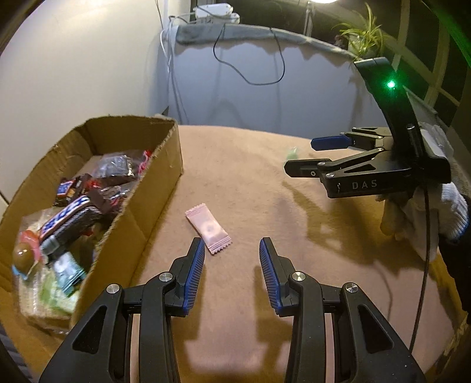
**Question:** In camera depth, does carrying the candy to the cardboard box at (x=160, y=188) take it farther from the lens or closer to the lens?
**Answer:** closer

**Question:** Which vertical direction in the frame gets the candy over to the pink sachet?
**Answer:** down

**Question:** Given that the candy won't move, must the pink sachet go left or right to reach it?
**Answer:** right

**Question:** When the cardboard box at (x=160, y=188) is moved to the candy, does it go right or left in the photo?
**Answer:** right

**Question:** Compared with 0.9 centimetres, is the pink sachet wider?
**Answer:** Yes

